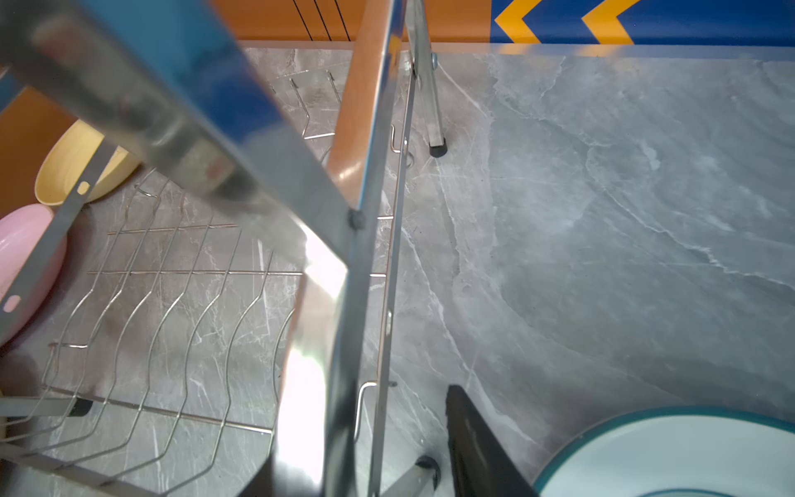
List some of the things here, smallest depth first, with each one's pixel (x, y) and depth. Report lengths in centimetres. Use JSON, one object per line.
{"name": "metal dish rack", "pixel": [162, 374], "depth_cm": 24.3}
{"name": "yellow bowl", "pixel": [59, 172], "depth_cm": 41.9}

